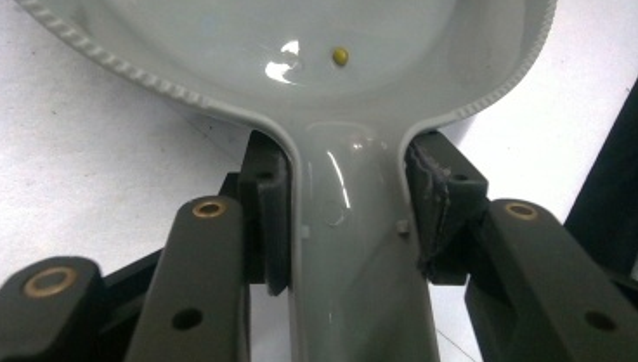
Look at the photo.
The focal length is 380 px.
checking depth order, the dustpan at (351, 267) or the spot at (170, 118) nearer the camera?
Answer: The dustpan at (351, 267)
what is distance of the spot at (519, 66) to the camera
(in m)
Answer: ~0.111 metres
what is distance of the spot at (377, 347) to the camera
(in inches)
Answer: ~3.1 inches
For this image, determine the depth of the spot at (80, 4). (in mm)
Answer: ~88 millimetres
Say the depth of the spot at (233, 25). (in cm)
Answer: ~11.3 centimetres
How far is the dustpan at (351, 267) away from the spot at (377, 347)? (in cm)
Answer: ~1.8 centimetres
